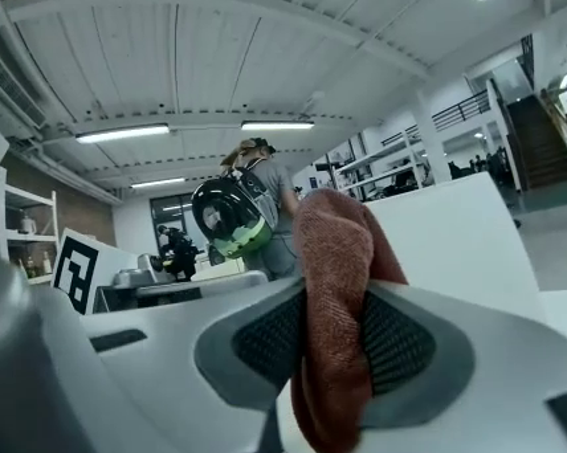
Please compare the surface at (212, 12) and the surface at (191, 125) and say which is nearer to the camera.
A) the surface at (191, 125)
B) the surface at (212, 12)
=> B)
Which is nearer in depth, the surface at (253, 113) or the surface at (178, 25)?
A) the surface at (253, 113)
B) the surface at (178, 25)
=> B)
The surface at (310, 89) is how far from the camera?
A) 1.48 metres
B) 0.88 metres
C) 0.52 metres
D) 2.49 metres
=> D)
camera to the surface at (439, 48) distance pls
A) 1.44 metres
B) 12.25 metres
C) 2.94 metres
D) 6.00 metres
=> A)
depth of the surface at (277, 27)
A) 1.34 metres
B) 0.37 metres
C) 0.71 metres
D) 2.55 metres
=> A)
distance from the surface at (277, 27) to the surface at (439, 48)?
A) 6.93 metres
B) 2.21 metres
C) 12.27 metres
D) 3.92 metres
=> B)
